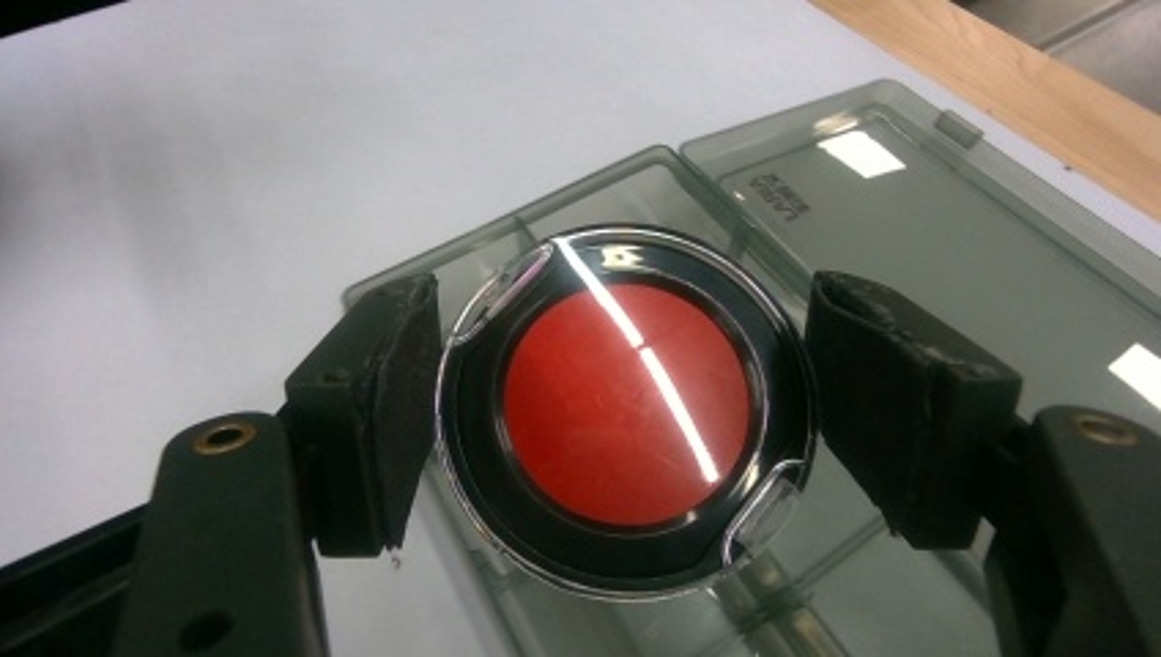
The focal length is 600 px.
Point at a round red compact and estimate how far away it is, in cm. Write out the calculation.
Location: (625, 395)
Opposite edges: (439, 411), (811, 411)
Span in the image = 811 − 439 = 372 px
Physical span ≈ 5.4 cm
Distance from the camera = focal length × physical span / span in the image = 600 × 5.4 / 372 = 8.7 cm
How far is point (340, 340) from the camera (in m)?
0.078
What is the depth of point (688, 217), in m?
0.260
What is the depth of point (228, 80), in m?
0.325
